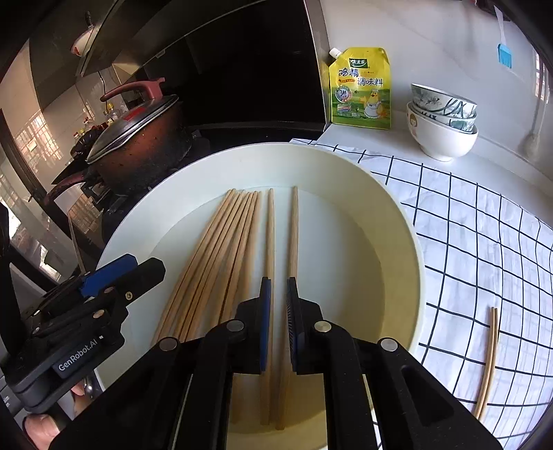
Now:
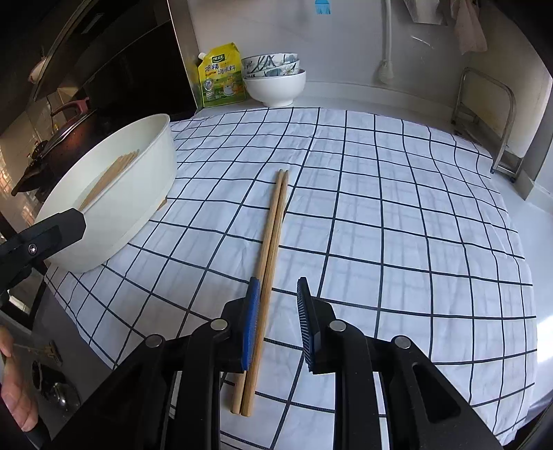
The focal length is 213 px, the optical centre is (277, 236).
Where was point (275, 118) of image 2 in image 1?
[462, 196]
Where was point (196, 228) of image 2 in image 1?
hidden
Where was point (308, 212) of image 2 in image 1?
[504, 364]
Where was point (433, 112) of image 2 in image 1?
out of view
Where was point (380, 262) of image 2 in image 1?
out of view
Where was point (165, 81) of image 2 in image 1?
[282, 75]
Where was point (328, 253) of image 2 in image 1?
[504, 403]
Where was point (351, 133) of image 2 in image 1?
[522, 242]
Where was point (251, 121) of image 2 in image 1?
[435, 189]
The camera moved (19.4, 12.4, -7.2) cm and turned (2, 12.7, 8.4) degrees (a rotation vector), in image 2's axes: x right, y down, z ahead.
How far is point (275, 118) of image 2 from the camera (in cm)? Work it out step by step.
In image 1: (462, 196)
Lens distortion: too large to triangulate
Depth ≈ 32.9 cm
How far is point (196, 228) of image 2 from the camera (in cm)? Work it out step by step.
In image 1: hidden, so can't triangulate
Depth ≈ 20.5 cm
